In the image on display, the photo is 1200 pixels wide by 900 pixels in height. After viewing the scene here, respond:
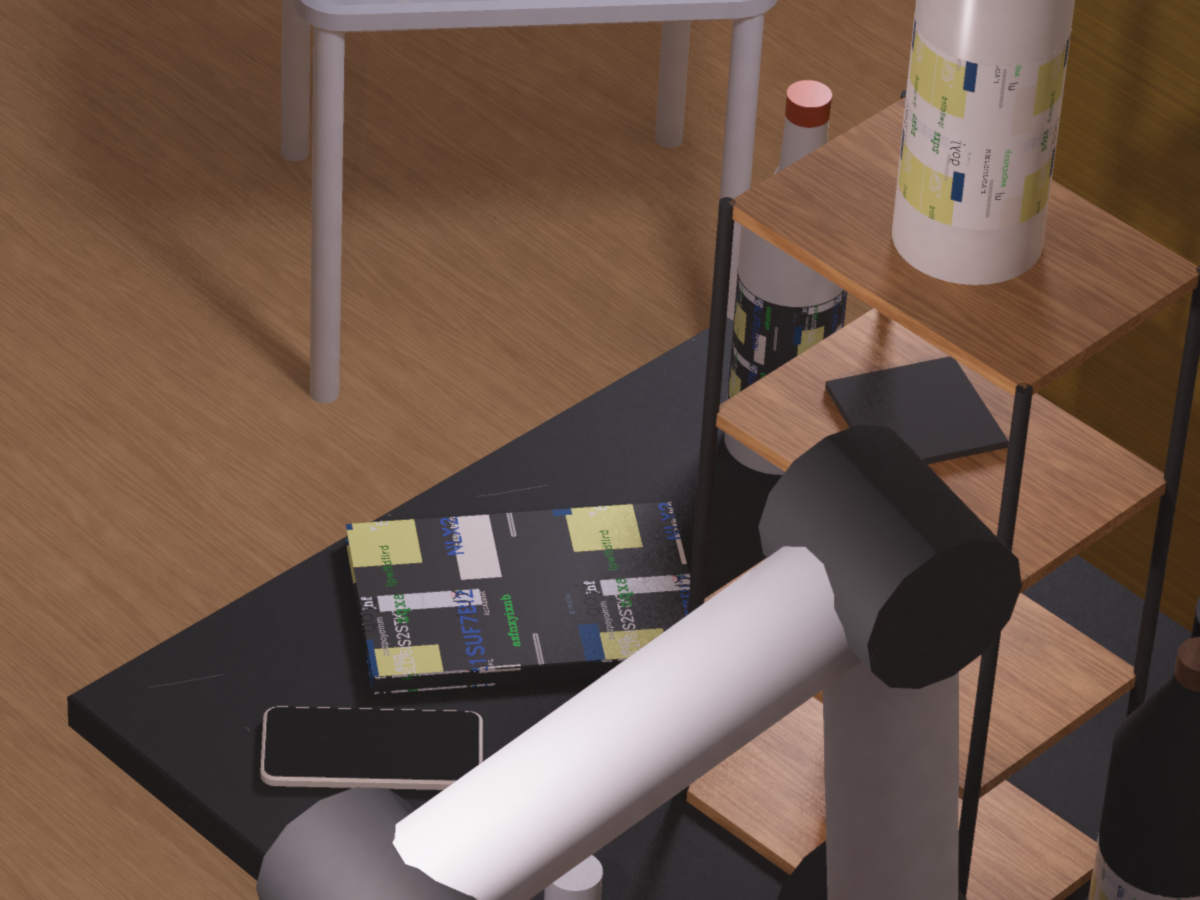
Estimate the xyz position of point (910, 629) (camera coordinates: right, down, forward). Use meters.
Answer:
(0.162, 0.094, 2.608)

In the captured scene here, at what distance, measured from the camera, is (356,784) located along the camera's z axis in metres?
3.220

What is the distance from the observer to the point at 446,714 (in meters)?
3.268

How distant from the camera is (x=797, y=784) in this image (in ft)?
10.601

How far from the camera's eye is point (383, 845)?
264.4 cm

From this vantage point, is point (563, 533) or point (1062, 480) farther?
point (563, 533)

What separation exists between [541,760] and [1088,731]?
753mm

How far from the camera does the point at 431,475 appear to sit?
4.659m

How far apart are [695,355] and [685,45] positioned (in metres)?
1.450

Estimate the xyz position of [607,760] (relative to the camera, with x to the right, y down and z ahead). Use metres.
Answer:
(0.004, 0.163, 2.623)

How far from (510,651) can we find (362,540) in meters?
0.147

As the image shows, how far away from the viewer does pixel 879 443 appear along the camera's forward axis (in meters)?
2.647

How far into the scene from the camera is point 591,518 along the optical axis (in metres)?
3.413

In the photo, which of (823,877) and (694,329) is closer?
(823,877)

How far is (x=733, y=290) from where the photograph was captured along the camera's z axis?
4.703 m

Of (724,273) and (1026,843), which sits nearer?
(724,273)

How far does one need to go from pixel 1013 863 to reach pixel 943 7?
26.26 inches

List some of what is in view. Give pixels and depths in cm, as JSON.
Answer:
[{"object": "tile", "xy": [921, 408], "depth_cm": 302.1}, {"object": "phone", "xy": [369, 747], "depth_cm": 324.1}]
